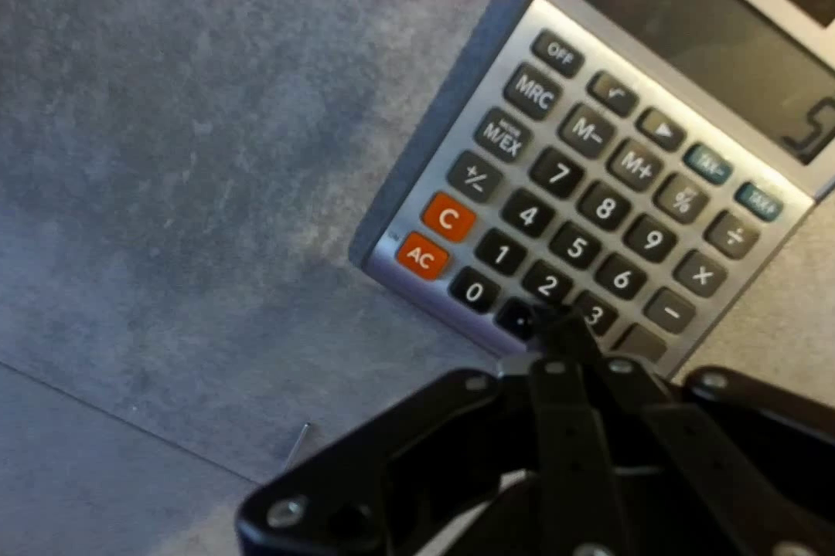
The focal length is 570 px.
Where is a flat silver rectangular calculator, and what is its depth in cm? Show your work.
Position in the image: (638, 164)
Edges: (472, 38), (793, 228)
Size in the image = sqrt((793 - 472)^2 + (228 - 38)^2) = 373 px
Physical size ≈ 11.2 cm
Depth = focal length * physical size / size in the image = 570 * 11.2 / 373 = 17.1 cm
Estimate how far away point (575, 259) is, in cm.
17.1
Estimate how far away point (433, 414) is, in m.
0.11
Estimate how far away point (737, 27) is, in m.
0.15
